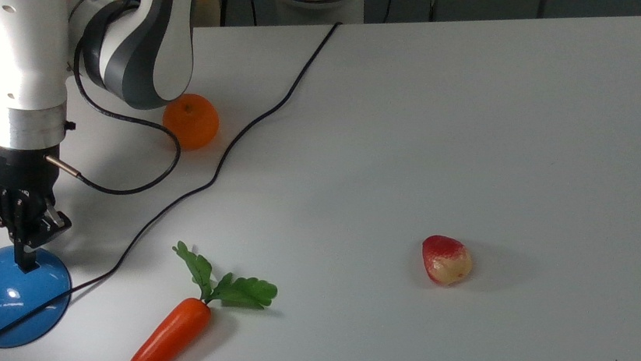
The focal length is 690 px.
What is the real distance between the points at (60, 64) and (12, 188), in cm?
15.4
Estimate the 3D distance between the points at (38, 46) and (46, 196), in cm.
18.0
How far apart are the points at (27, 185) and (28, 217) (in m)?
0.058
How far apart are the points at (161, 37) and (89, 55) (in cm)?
8.1
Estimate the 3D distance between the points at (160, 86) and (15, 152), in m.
0.175
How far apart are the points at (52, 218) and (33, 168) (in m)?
0.065
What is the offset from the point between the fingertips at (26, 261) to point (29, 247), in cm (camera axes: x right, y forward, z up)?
1.8, -2.9, 1.6
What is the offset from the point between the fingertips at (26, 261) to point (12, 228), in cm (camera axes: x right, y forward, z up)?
0.4, -4.0, 3.9
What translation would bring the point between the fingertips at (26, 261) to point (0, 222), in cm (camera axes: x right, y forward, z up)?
-1.4, -3.4, 4.6
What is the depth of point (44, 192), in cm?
78.5
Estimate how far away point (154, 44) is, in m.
0.714
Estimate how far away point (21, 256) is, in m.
0.850
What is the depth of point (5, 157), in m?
0.741
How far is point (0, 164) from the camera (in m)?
0.749
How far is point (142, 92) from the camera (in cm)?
73.3
